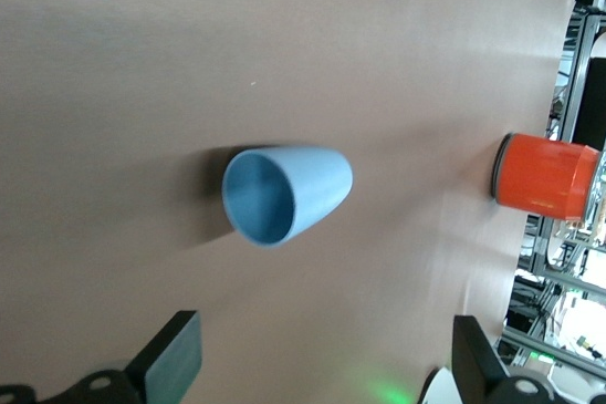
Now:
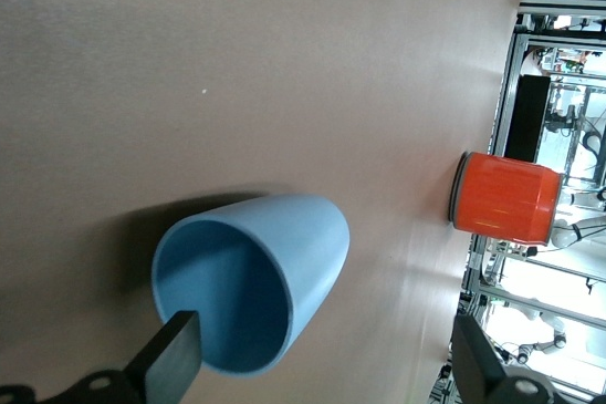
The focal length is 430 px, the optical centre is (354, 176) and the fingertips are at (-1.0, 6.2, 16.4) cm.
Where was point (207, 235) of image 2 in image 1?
[257, 163]
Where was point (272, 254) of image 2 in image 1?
[290, 179]
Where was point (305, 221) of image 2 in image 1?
[316, 163]
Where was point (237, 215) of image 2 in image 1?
[274, 153]
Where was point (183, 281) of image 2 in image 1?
[242, 190]
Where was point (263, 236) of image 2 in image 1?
[287, 167]
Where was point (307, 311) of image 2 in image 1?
[308, 218]
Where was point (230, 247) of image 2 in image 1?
[269, 172]
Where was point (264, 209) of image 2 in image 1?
[290, 152]
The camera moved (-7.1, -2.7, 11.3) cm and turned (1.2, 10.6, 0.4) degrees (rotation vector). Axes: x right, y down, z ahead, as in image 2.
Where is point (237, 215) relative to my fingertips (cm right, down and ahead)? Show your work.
In image 1: (274, 153)
Lens distortion: small
Without the rotation = (274, 153) rotated by (-1.2, -10.6, -0.4) degrees = (188, 162)
Disparity in y = 162 - 215 = -53 px
Pixels from centre = 162 - 176 = -14 px
Depth = (focal length · move down - pixels from centre · move ahead) / disparity = (430 · (-2.7) - (-14) · 11.3) / (-53) = (-1161 - (-158.2)) / (-53) = -1002.8 / (-53) = 18.9 cm
Right of the camera = (x - centre x) · depth / focal length = (237 - 354) · 18.9 / 430 = -5.1 cm
Down from the camera = (y - centre y) · depth / focal length = (215 - 176) · 18.9 / 430 = 1.7 cm
Offset = (right, down, depth) - fingertips = (-5.1, 1.7, 18.9) - (-1.0, 6.2, 16.4) = (-4.1, -4.5, 2.5) cm
Between the fingers? no
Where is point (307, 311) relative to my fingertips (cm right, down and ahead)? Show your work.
In image 1: (308, 218)
Lens distortion: small
Without the rotation = (308, 218) rotated by (-1.2, -10.6, -0.4) degrees = (225, 230)
Disparity in x = 225 - 307 = -82 px
Pixels from centre = 225 - 354 = -129 px
Depth = (focal length · move right - pixels from centre · move ahead) / disparity = (430 · (-7.1) - (-129) · 11.3) / (-82) = (-3053 - (-1457.7)) / (-82) = -1595.3 / (-82) = 19.5 cm
Right of the camera = (x - centre x) · depth / focal length = (307 - 354) · 19.5 / 430 = -2.1 cm
Down from the camera = (y - centre y) · depth / focal length = (311 - 176) · 19.5 / 430 = 6.1 cm
Offset = (right, down, depth) - fingertips = (-2.1, 6.1, 19.5) - (-1.0, 6.2, 16.4) = (-1.1, -0.1, 3.1) cm
Between the fingers? no
